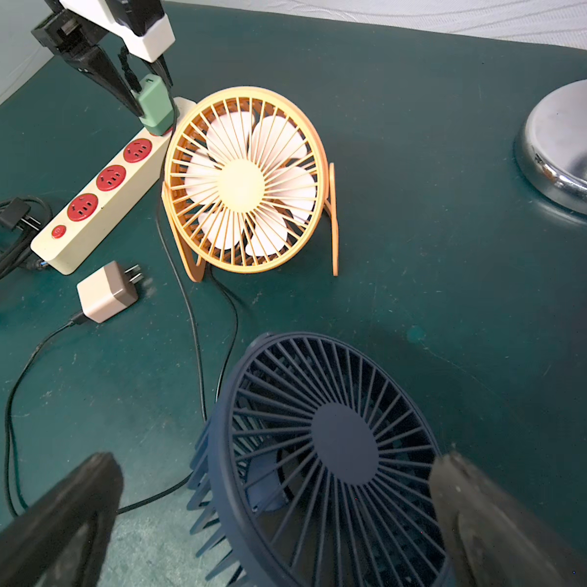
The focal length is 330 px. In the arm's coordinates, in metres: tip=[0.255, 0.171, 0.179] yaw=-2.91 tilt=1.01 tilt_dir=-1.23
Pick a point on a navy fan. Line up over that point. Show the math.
Navy fan: at (343, 441)
Spot straight below the gripper: (291, 483)
Gap right in the picture ≈ 0.025 m
Gap up in the picture ≈ 0.018 m
Picture right, in the arm's axes = (cos(yaw), sin(yaw)) = (cos(-2.91), sin(-2.91)) = (-0.973, -0.230)
Picture up, in the arm's axes = (-sin(yaw), cos(yaw)) = (0.230, -0.973)
Move = gap right × picture right + gap up × picture up = 0.025 × (-0.973, -0.230) + 0.018 × (0.230, -0.973) = (-0.020, -0.023) m
New position = tip + move = (0.255, 0.171) + (-0.020, -0.023) = (0.235, 0.148) m
Distance to move = √((-0.020)² + (-0.023)²) = 0.030 m
Already lined up (within 0.02 m)? 0.030 ≥ 0.02, so no
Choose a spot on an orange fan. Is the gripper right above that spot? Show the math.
Orange fan: at (242, 182)
Spot straight below the gripper: (291, 483)
Gap right in the picture ≈ -0.036 m
Gap up in the picture ≈ 0.202 m
Picture right, in the arm's axes = (cos(yaw), sin(yaw)) = (cos(-2.91), sin(-2.91)) = (-0.973, -0.230)
Picture up, in the arm's axes = (-sin(yaw), cos(yaw)) = (0.230, -0.973)
Move = gap right × picture right + gap up × picture up = -0.036 × (-0.973, -0.230) + 0.202 × (0.230, -0.973) = (0.081, -0.188) m
New position = tip + move = (0.255, 0.171) + (0.081, -0.188) = (0.336, -0.017) m
Distance to move = √(0.081² + (-0.188)²) = 0.205 m
Lined up (within 0.02 m)? 0.205 ≥ 0.02, so no
